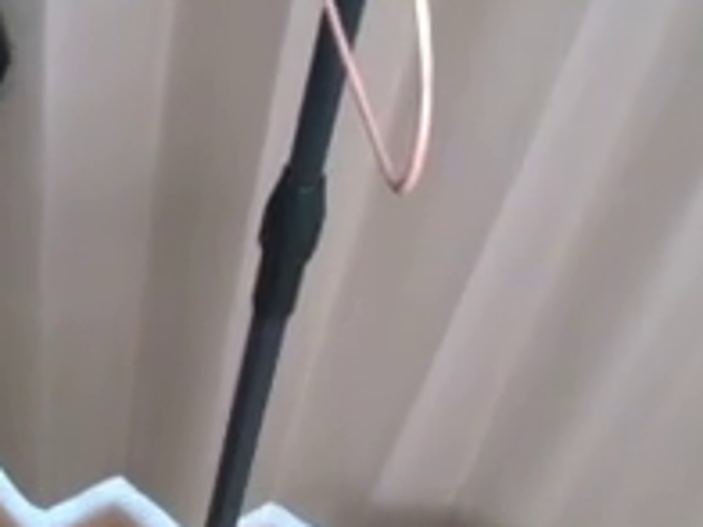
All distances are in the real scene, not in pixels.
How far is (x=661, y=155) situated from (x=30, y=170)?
0.584 metres

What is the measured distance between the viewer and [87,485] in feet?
4.521

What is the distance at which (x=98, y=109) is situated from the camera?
1043 millimetres

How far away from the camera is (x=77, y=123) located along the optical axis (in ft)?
3.465

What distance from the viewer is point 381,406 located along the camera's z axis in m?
1.335

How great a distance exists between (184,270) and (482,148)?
1.103ft

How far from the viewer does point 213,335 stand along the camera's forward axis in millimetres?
1254

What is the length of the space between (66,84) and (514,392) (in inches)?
23.51

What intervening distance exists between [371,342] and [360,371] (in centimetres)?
5.0

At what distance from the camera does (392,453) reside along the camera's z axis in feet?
4.543

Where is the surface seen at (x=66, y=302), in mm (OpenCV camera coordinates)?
(-305, 42, 1207)

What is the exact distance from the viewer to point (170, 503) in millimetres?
1385

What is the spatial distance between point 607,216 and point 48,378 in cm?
62.4

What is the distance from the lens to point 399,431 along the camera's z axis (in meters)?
1.359

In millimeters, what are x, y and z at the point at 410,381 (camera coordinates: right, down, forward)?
(62, 133, 1302)

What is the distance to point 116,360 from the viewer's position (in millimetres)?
1282

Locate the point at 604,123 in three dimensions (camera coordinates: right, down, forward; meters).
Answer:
(0.215, -0.120, 1.026)
